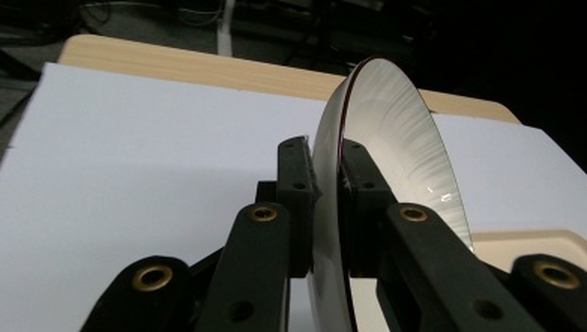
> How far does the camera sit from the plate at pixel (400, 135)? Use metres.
0.183 m
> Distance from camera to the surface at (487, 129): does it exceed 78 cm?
No
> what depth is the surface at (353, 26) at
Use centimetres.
118.5 cm
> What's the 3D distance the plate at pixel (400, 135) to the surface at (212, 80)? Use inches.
12.2 in
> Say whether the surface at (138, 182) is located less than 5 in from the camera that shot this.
No
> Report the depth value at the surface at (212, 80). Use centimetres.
42.7 cm
